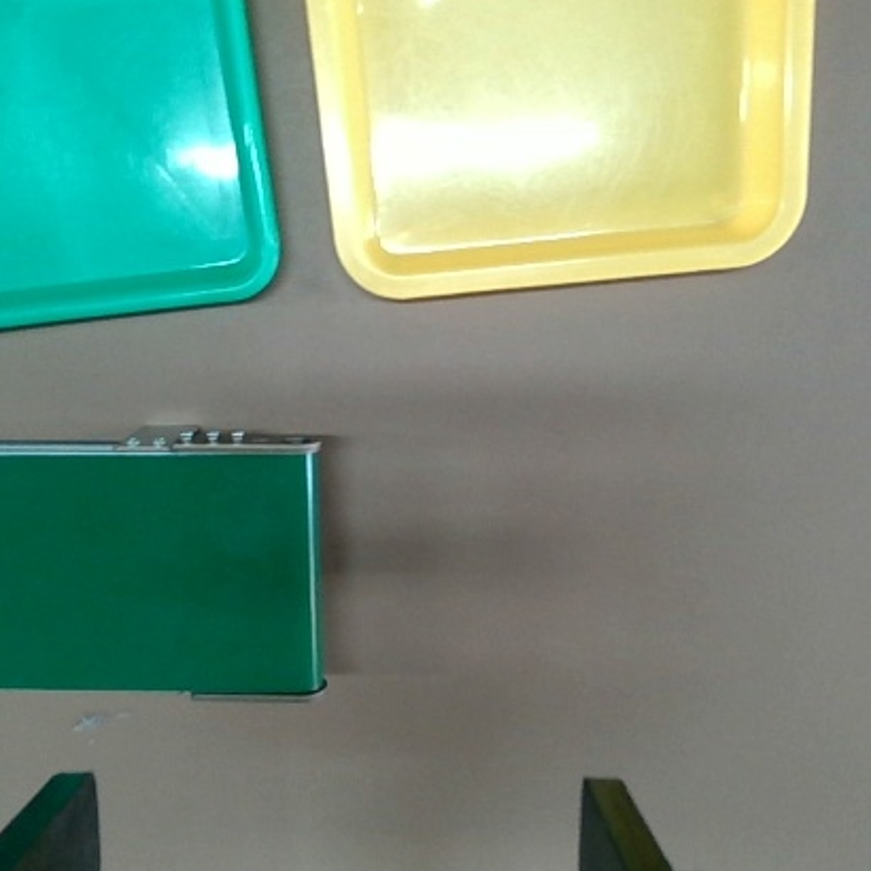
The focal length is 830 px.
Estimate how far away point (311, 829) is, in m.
0.611
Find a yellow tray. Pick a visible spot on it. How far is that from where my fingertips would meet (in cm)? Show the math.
Where the fingertips would meet: pixel (348, 797), depth ≈ 16.4 cm
Yellow tray: pixel (527, 134), depth ≈ 47.1 cm
Forward = object depth - fingertip depth = 47.1 - 16.4 = 30.7 cm
Right of the fingertips ≈ 8.3 cm
Down from the fingertips ≈ -26.9 cm
Total distance = sqrt(forward^2 + right^2 + down^2) = sqrt(30.7^2 + 8.3^2 + (-26.9)^2) = 41.7 cm
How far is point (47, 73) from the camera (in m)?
0.468
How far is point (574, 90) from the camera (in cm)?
46.3
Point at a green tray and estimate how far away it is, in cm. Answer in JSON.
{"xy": [149, 564], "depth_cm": 48.0}
